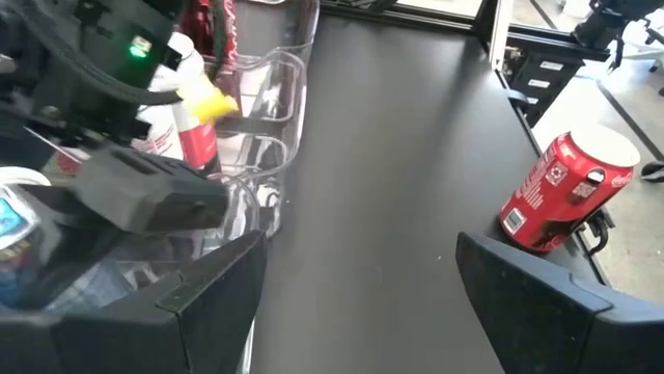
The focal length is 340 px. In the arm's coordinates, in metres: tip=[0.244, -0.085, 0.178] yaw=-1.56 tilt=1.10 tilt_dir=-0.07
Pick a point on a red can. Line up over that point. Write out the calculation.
Red can: pixel (579, 175)
Going straight down, the gripper lands: below the image
Gap right in the image ~ 0.204 m
Gap up in the image ~ 0.135 m
Image right, in the arm's axes = (cos(yaw), sin(yaw)) = (cos(-1.56), sin(-1.56)) = (0.011, -1.000)
Image up, in the arm's axes = (-sin(yaw), cos(yaw)) = (1.000, 0.011)
Move = gap right * image right + gap up * image up = 0.204 * (0.011, -1.000) + 0.135 * (1.000, 0.011) = (0.137, -0.203) m
Target = tip + move = (0.244, -0.085) + (0.137, -0.203) = (0.381, -0.288) m
Distance to move = sqrt(0.137**2 + (-0.203)**2) = 0.245 m
Lined up before the move (within 0.02 m)? 0.245 >= 0.02, so no
